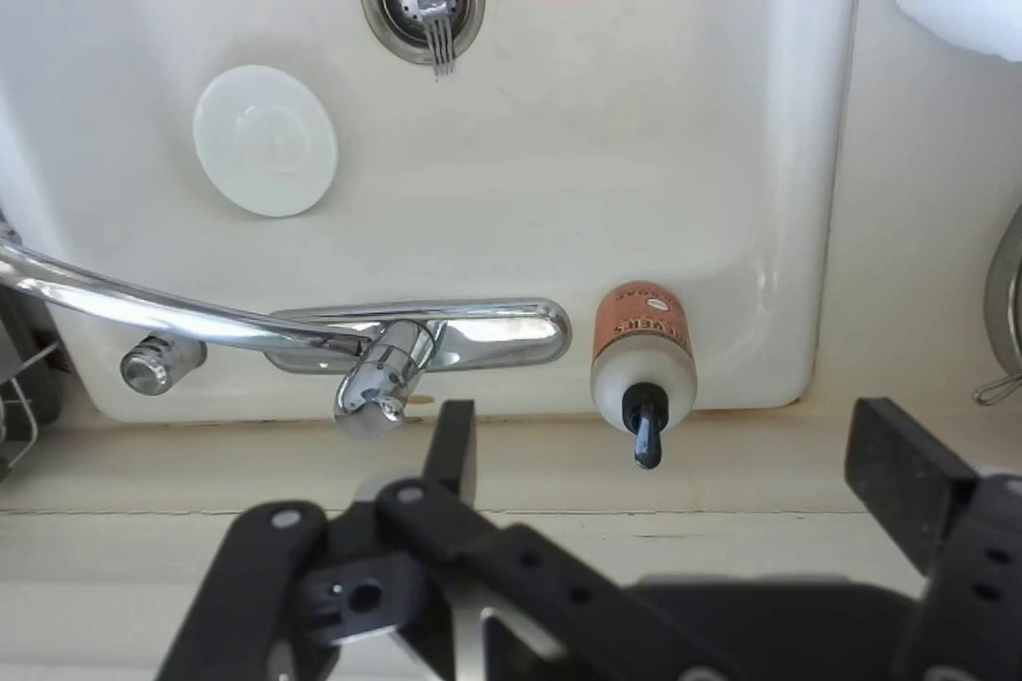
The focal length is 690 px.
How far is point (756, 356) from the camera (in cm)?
54.2
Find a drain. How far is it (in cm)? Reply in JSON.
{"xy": [396, 34], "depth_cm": 64.7}
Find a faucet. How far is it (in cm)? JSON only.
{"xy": [388, 341], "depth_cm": 50.4}
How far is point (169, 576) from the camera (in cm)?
49.4
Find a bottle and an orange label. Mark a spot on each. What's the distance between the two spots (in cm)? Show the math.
Bottle: at (644, 372), depth ≈ 40.4 cm
Orange label: at (640, 308), depth ≈ 45.7 cm
Offset across the image ≈ 4.0 cm
Depth offset = 45.7 − 40.4 = 5.3 cm
Straight-line distance = √(offset across the image² + depth offset²) = √(4.0² + 5.3²) = 6.6 cm
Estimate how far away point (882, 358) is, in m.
0.53
